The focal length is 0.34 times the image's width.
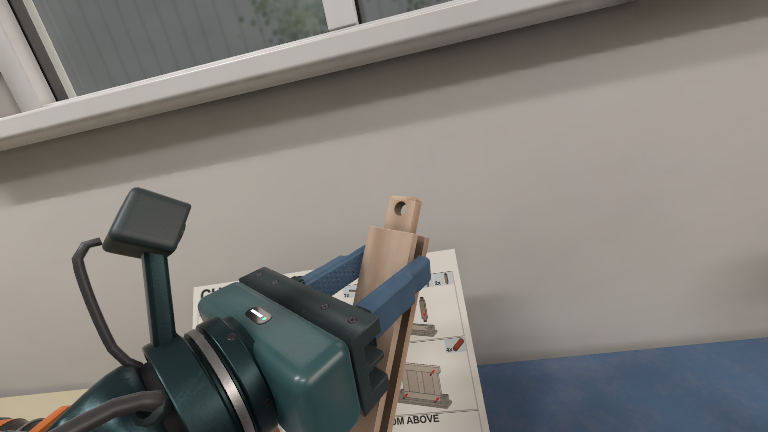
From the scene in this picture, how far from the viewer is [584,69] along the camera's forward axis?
388mm

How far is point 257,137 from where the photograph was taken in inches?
17.58

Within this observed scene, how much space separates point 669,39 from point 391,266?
1.587ft

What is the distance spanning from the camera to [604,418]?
400 millimetres

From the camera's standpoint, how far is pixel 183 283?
1.766 feet

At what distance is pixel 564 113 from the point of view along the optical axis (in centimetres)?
40.5

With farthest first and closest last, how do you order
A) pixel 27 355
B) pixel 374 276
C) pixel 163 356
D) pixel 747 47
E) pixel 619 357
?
pixel 27 355 > pixel 619 357 > pixel 747 47 > pixel 374 276 > pixel 163 356

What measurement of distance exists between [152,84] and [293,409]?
1.496ft

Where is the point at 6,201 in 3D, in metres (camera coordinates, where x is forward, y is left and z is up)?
(0.513, 0.688, 0.026)

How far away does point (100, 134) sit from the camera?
46.3 cm

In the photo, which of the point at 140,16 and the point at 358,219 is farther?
the point at 140,16

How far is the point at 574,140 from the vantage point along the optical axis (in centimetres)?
41.5

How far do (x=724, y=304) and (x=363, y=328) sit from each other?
68.3 centimetres

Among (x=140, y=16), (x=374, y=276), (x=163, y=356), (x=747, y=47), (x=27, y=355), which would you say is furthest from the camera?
(x=140, y=16)

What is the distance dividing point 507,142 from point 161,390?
0.451m

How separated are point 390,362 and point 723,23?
580 millimetres

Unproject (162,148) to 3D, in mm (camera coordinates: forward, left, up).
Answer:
(463, 364, 111)

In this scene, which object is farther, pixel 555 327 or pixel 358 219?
pixel 555 327

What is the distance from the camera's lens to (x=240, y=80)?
368 mm

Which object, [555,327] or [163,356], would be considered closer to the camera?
[163,356]

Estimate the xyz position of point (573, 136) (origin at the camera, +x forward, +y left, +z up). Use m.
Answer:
(0.414, -0.278, 0.117)

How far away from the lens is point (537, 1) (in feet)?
1.048

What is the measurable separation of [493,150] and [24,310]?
0.974m
